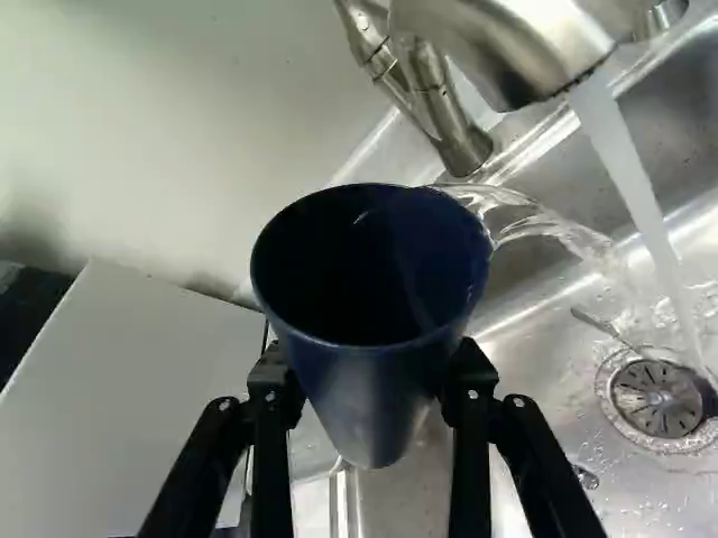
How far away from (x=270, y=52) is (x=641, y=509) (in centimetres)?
64.0

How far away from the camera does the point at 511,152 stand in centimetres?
28.9

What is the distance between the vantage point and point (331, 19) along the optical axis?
293mm

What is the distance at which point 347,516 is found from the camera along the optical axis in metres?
0.275

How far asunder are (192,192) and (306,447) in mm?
420

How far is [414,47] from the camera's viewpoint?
0.535ft

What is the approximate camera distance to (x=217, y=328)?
480mm

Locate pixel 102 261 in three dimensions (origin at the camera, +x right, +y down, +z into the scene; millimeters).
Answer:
(-418, -30, 414)

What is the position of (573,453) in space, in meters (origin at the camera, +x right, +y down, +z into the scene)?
(0.248, 0.210, 0.320)

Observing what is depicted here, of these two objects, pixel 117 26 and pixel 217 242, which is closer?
pixel 117 26

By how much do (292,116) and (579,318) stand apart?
47.9 centimetres

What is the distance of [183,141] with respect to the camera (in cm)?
36.7

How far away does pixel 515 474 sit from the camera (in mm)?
110

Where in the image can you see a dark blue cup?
(377,387)

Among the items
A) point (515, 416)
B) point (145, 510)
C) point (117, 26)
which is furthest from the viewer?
point (145, 510)

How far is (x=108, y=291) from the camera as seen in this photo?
39.9cm

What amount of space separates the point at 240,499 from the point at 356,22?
22.55 inches

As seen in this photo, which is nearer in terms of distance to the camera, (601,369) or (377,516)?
(377,516)
